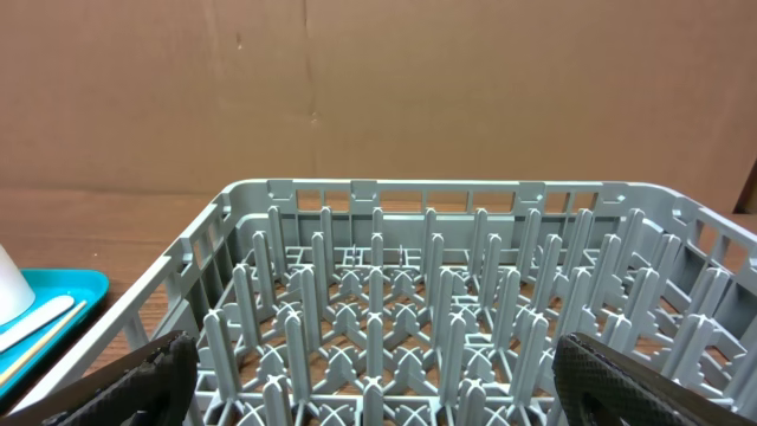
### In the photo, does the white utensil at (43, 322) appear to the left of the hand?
Yes

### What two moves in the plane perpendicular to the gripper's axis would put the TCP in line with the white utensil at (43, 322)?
Left by 313 millimetres, down by 172 millimetres

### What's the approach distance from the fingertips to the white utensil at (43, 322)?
Around 207 millimetres

